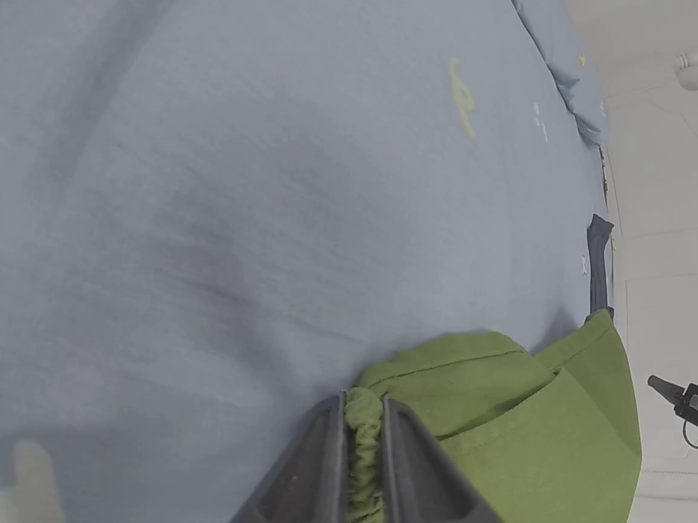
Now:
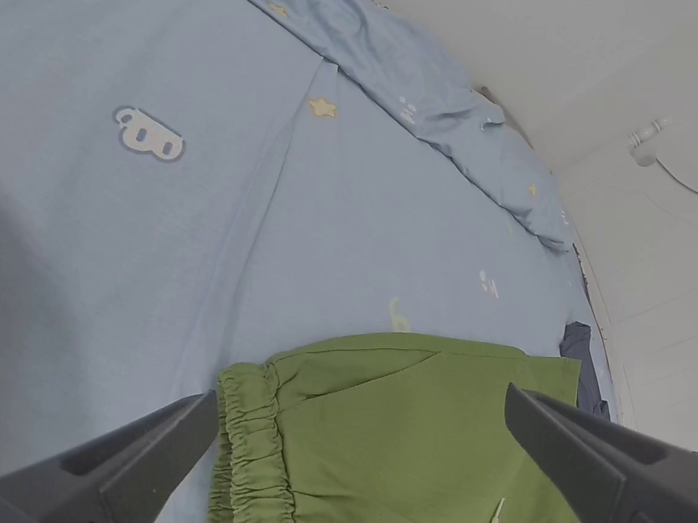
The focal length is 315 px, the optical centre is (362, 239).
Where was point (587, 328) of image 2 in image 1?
[609, 227]
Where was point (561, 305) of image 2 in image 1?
[589, 193]
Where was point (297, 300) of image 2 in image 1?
out of view
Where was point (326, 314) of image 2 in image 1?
[368, 16]
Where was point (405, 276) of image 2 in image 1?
[465, 48]
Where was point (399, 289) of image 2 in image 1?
[459, 54]
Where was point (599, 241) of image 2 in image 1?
[626, 151]
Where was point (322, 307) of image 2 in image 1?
[363, 6]
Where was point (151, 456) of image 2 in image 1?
on the gripper
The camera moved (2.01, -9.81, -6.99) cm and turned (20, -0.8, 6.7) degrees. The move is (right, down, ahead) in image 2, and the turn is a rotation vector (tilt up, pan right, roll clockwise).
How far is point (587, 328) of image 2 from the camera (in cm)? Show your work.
In image 1: (609, 227)
Lens distortion: too large to triangulate
Depth by eye ≈ 59.3 cm
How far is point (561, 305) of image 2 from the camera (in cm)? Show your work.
In image 1: (589, 193)
Lens distortion: too large to triangulate
Depth by eye ≈ 61.2 cm
